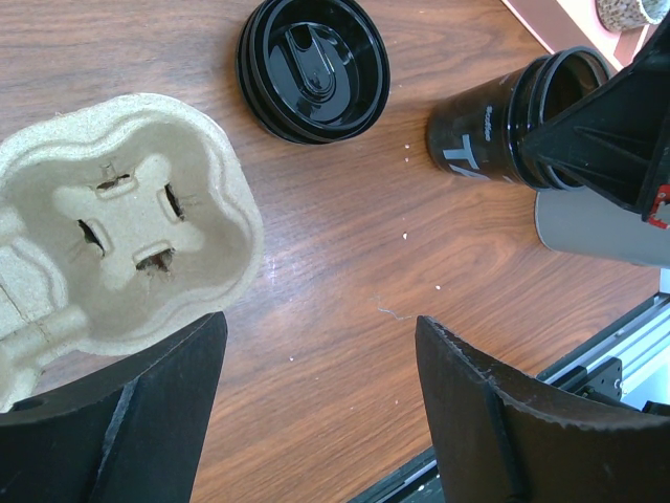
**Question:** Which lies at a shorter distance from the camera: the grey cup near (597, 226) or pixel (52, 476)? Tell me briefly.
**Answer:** Pixel (52, 476) is the nearer one.

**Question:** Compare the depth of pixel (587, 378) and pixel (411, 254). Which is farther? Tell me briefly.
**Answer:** Pixel (587, 378) sits farther back.

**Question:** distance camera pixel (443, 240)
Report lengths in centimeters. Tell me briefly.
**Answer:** It's roughly 37.2 cm from the lens.

